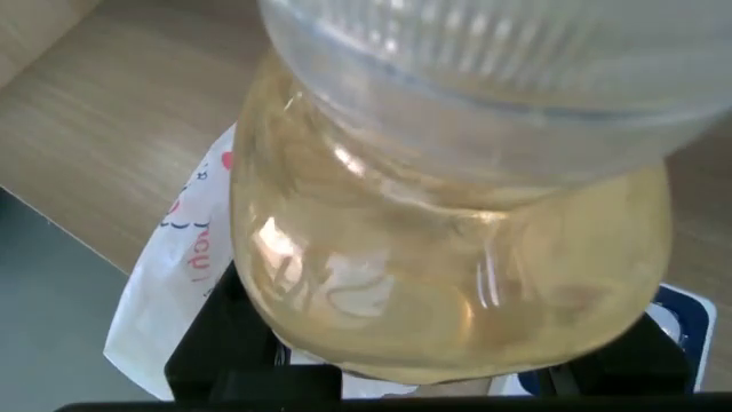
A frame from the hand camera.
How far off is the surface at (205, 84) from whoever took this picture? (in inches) 18.3 in
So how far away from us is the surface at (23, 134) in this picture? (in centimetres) 47.2 cm
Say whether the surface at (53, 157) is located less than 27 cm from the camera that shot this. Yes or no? no
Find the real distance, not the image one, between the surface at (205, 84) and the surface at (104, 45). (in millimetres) 203 mm
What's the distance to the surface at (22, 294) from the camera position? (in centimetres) 116.8 cm
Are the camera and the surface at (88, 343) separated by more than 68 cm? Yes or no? yes
